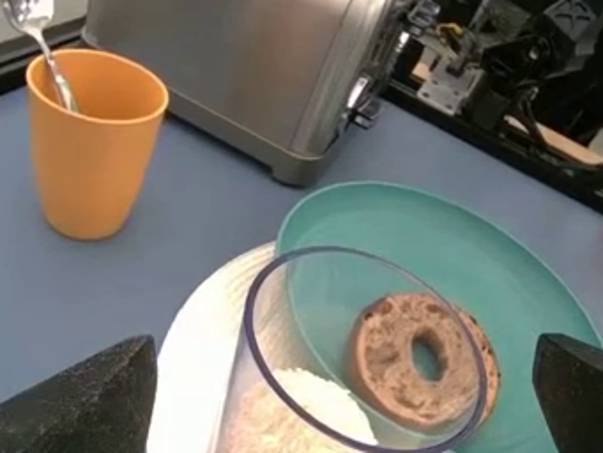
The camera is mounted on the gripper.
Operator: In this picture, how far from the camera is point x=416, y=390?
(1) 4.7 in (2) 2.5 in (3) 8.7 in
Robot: (3)
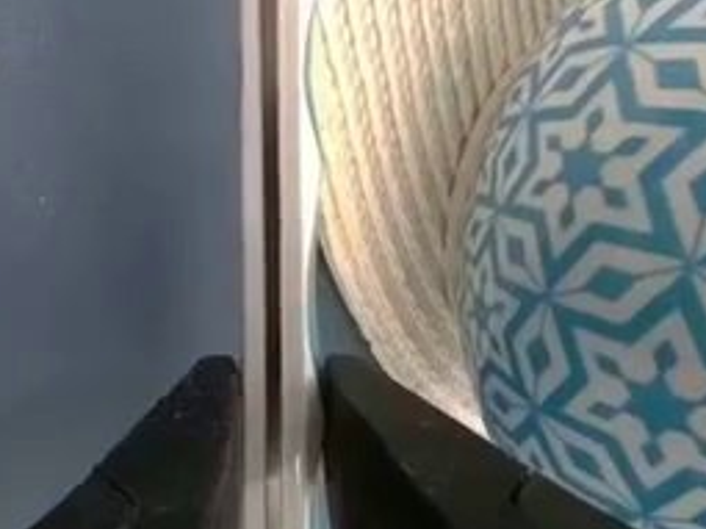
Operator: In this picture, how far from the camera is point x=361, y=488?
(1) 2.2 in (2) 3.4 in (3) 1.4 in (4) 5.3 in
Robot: (2)
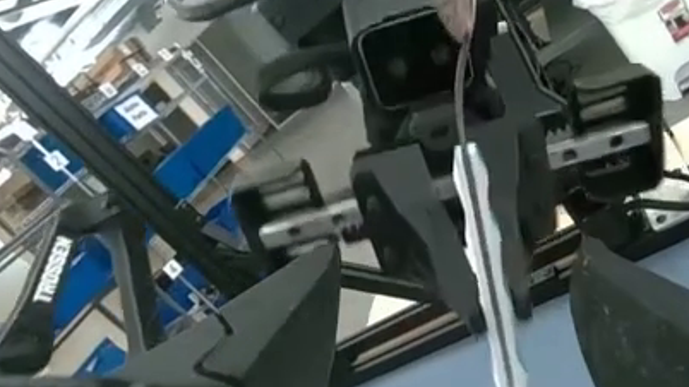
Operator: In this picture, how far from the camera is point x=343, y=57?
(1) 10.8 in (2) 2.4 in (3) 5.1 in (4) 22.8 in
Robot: (1)
